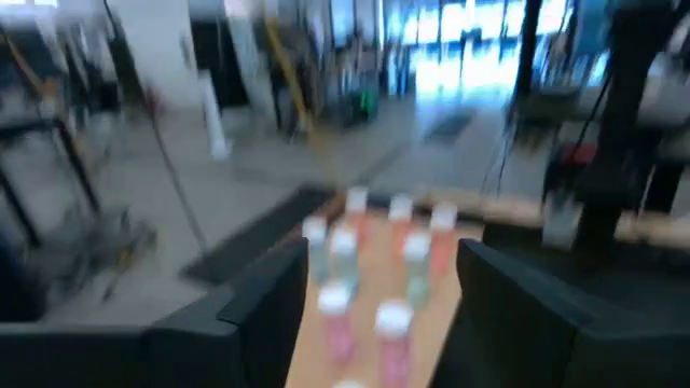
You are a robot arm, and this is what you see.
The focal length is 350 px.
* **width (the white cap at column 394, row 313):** 3 cm
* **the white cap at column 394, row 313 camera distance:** 26 cm
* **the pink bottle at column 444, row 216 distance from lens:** 39 cm
